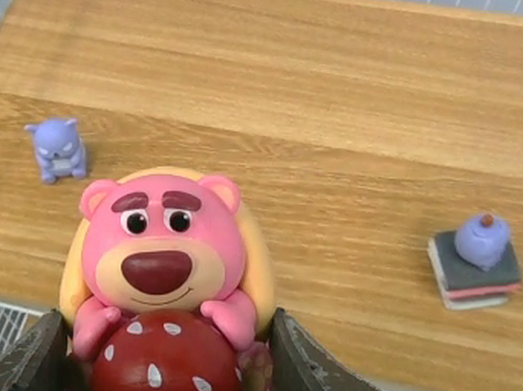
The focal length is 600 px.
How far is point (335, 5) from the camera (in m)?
0.291
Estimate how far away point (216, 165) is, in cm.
25.0
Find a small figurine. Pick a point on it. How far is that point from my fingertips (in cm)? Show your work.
Where the fingertips would meet: at (172, 326), depth ≈ 14.9 cm
Small figurine: at (60, 151), depth ≈ 23.5 cm
Ahead = object depth - fingertip depth = 23.5 - 14.9 = 8.6 cm
Right of the fingertips ≈ -4.6 cm
Down from the fingertips ≈ -5.7 cm
Straight-line distance = √(ahead² + right² + down²) = √(8.6² + (-4.6)² + (-5.7)²) = 11.3 cm
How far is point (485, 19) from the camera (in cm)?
28.2
